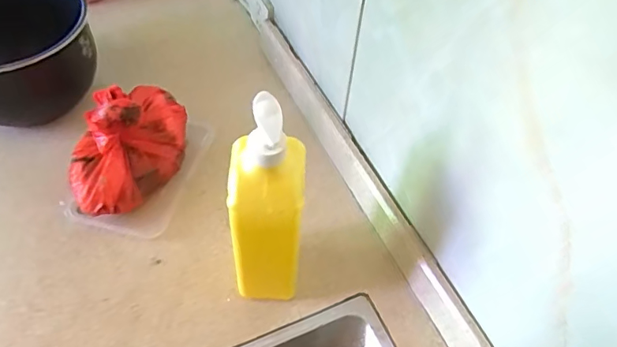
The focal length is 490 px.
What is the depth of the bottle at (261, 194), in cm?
50.8
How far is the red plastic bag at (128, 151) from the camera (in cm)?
64.8
